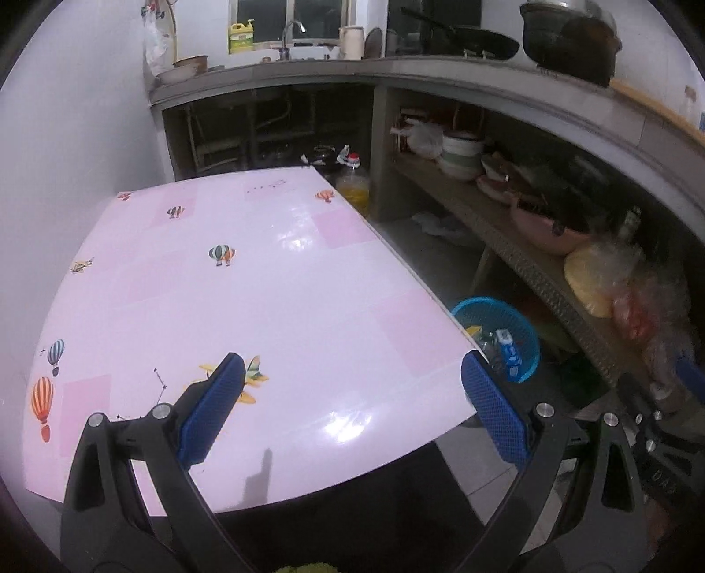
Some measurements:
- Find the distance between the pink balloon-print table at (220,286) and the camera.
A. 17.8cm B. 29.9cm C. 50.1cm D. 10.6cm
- B
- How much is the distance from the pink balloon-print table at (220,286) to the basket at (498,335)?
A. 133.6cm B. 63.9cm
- B
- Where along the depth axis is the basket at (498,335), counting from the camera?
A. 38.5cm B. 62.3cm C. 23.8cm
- B
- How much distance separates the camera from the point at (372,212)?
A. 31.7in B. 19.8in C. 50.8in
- C
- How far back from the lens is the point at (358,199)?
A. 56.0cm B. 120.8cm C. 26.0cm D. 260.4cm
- B
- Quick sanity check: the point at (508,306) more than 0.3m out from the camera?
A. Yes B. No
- A
